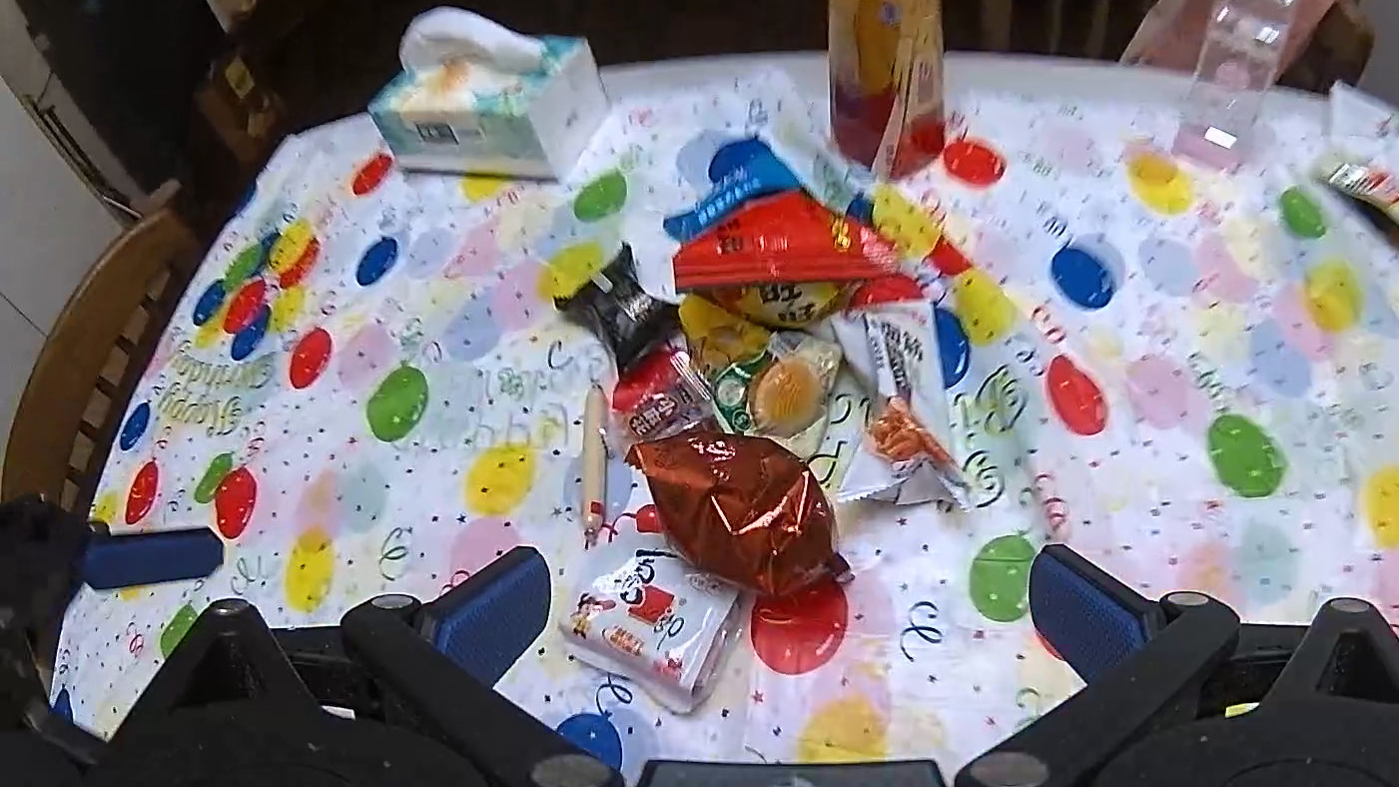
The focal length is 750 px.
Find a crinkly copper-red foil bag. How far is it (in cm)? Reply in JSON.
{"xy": [740, 504], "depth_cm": 28.1}
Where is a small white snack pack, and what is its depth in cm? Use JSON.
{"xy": [657, 622], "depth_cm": 30.3}
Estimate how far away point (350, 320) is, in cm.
45.2
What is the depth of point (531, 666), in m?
0.325
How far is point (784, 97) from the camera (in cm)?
48.2
